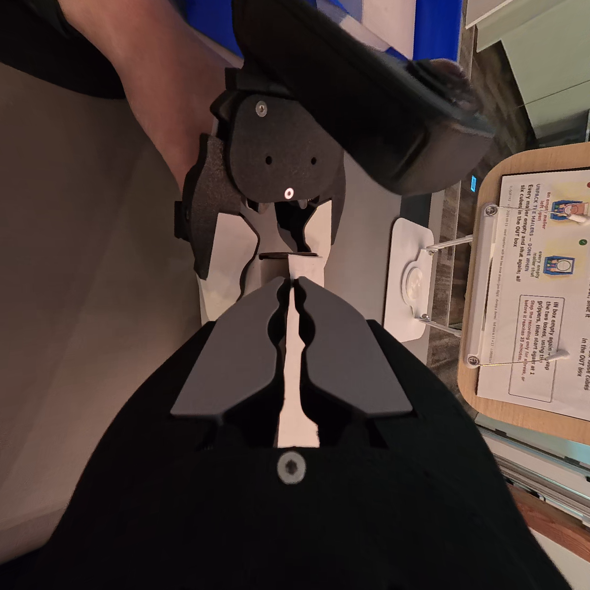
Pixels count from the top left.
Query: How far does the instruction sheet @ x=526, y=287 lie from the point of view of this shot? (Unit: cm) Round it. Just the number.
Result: 30
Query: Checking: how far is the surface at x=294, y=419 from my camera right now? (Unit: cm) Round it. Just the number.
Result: 16
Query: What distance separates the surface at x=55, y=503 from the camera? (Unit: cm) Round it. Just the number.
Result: 18
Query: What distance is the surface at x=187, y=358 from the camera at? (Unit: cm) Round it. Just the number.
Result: 8
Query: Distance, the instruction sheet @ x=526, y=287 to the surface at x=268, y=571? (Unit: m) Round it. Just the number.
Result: 0.39
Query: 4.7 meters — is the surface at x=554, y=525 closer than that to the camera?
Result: yep
